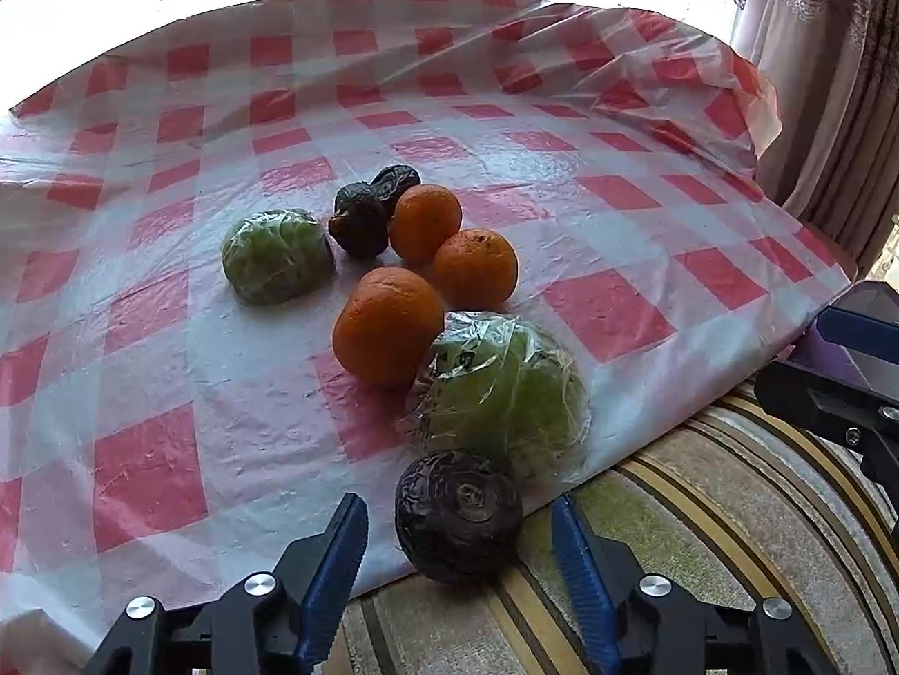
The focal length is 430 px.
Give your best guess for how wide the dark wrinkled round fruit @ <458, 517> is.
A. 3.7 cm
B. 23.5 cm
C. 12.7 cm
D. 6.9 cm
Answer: A. 3.7 cm
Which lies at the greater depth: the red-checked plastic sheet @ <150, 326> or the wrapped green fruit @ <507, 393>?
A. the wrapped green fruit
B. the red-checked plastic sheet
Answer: B. the red-checked plastic sheet
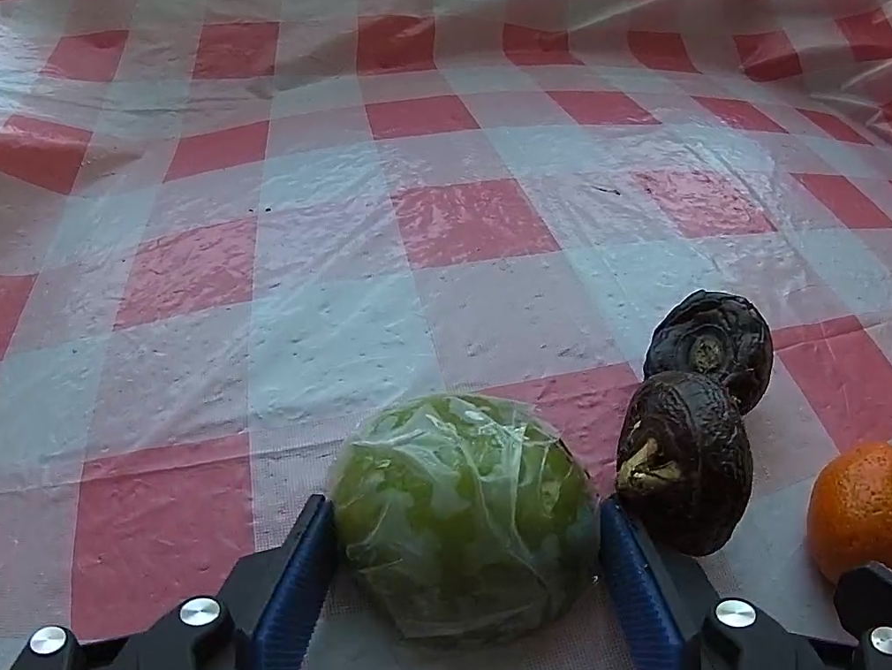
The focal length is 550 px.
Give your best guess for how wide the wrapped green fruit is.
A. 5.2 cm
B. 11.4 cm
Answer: A. 5.2 cm
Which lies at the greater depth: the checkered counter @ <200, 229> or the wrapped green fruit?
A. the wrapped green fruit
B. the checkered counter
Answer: B. the checkered counter
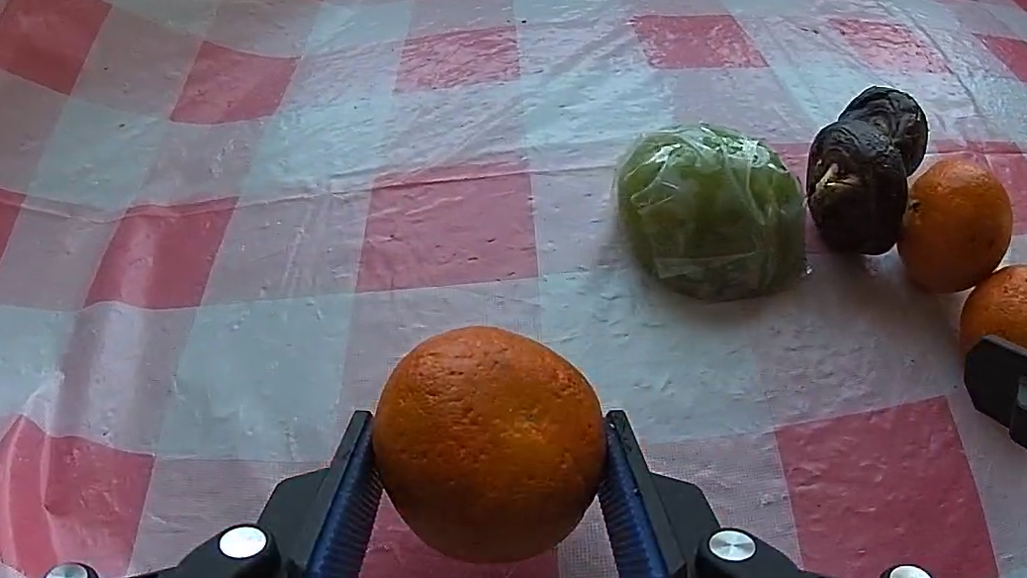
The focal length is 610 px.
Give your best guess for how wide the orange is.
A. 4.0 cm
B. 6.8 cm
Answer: A. 4.0 cm
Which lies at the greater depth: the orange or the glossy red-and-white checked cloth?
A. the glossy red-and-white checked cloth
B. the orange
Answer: A. the glossy red-and-white checked cloth
